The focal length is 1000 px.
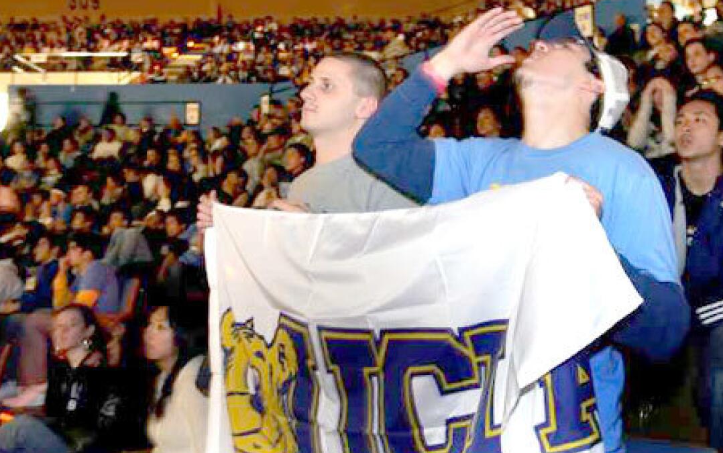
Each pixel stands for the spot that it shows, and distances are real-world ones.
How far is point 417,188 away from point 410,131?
0.16 m

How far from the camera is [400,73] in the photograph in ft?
37.2

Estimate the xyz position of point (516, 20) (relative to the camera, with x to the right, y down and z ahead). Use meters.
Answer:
(0.36, -0.47, 2.30)

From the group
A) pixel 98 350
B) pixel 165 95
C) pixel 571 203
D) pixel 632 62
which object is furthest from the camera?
pixel 165 95

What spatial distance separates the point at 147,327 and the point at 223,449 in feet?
7.29

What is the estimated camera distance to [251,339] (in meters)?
2.30

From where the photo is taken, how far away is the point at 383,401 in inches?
79.6

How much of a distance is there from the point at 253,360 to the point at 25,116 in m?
15.8

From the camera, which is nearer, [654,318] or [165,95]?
[654,318]

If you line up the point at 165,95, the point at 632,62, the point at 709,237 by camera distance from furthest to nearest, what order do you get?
the point at 165,95 > the point at 632,62 > the point at 709,237

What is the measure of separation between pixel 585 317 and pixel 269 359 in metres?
0.75

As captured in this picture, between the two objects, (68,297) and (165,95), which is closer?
(68,297)

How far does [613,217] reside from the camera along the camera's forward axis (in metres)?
2.09

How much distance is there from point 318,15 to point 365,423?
24533 millimetres

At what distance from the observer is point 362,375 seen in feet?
6.75

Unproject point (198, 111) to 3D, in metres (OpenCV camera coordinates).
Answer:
(-2.72, -1.93, 16.66)

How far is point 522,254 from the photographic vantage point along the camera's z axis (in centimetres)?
196

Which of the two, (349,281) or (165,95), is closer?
(349,281)

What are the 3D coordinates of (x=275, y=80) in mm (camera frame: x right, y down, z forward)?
(-1429, -2423, 16537)

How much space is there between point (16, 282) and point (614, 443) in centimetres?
718

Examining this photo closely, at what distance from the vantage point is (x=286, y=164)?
9.94 m

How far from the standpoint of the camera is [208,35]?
2195cm

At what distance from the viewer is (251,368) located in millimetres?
2293
